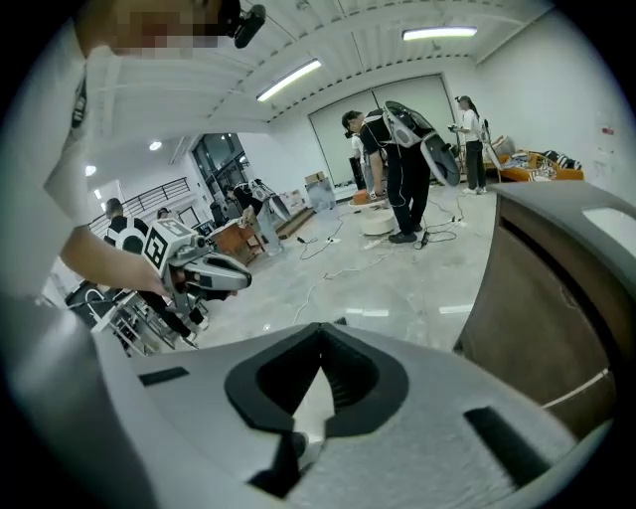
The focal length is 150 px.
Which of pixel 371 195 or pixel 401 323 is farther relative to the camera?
pixel 371 195

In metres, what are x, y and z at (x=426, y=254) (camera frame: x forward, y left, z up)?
(1.192, -0.979, -0.051)

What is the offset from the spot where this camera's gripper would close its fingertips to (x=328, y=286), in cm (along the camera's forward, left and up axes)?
(122.4, -9.1, -29.5)

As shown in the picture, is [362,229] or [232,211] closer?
[362,229]

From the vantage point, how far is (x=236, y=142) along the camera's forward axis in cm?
453.5

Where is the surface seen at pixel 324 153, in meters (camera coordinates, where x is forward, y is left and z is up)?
(3.792, -0.149, 2.662)

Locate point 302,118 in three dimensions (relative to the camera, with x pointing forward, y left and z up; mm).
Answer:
(3272, 444, 3486)

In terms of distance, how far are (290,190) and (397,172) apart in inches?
155.05

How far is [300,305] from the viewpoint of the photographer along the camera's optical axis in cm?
123.9

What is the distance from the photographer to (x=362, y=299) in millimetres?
1063

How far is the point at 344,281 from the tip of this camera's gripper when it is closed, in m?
1.251

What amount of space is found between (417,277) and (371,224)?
2.907ft

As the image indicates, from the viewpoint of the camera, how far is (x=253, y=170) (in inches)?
179.62

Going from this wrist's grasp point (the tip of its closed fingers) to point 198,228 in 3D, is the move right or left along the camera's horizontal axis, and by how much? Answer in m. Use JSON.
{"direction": "left", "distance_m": 2.562}

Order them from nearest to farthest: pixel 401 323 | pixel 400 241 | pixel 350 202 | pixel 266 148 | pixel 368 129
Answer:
pixel 401 323
pixel 368 129
pixel 400 241
pixel 350 202
pixel 266 148

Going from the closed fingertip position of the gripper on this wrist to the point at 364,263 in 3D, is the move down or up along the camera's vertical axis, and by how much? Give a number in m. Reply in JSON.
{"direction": "down", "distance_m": 0.099}

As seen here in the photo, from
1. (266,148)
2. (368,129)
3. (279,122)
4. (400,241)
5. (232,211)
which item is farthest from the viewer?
(266,148)

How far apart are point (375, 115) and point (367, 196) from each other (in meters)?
0.944

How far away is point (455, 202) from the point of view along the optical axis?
1.782 metres

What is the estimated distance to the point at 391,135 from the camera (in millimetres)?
969

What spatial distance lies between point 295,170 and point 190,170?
6079 mm

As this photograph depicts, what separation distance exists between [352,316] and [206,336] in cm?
151.9

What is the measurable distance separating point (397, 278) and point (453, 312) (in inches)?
19.13

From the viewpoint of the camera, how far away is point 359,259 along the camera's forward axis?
4.960 ft

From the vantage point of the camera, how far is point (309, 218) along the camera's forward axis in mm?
3895

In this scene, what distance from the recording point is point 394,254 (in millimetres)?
1377

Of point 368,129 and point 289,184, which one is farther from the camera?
point 289,184
